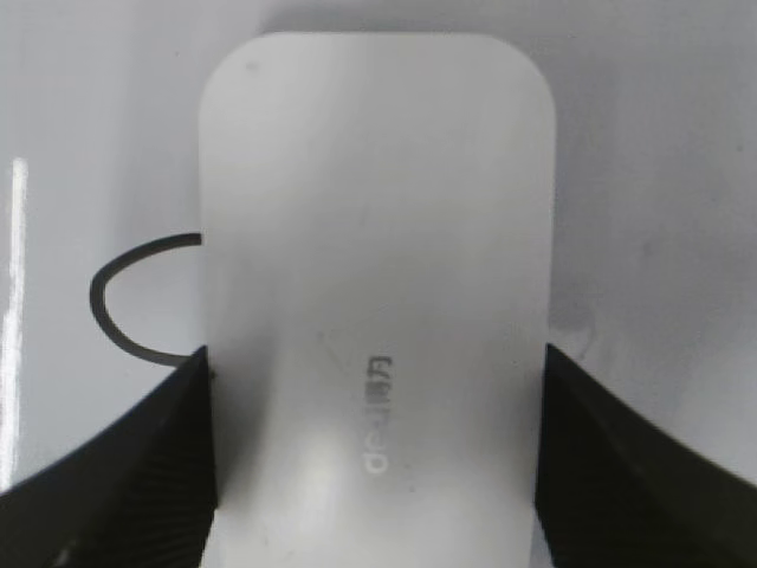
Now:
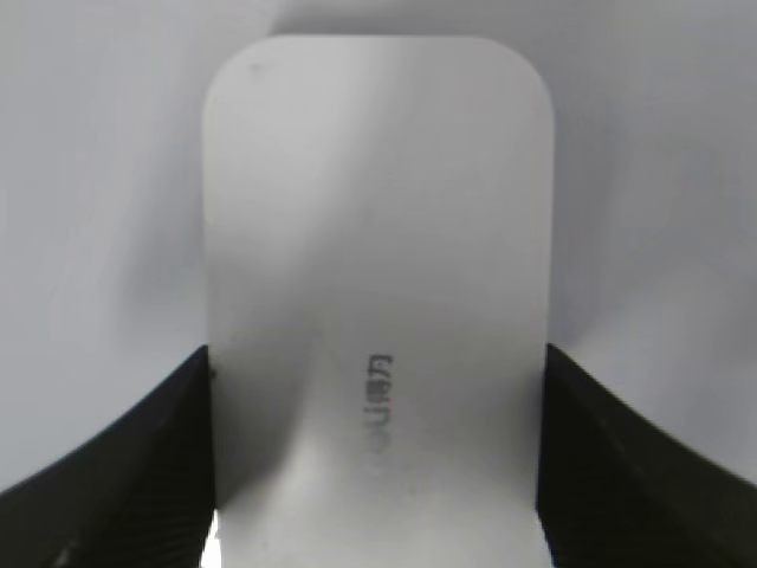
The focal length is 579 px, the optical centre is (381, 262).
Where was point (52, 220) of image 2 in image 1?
out of view
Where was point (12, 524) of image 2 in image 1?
on the gripper
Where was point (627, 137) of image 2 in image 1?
[172, 118]
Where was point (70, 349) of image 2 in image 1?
out of view
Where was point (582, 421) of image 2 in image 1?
on the gripper
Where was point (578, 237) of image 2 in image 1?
[164, 219]
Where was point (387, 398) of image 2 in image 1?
moved
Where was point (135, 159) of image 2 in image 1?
out of view
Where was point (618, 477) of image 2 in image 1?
on the gripper
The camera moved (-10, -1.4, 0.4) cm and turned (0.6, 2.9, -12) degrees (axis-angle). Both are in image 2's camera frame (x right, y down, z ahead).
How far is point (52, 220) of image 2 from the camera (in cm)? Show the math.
In image 1: out of view, so can't triangulate
Estimated depth ≈ 13.6 cm
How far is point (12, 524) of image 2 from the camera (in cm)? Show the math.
In image 1: it moves with the camera, so can't triangulate
Estimated depth ≈ 6.4 cm
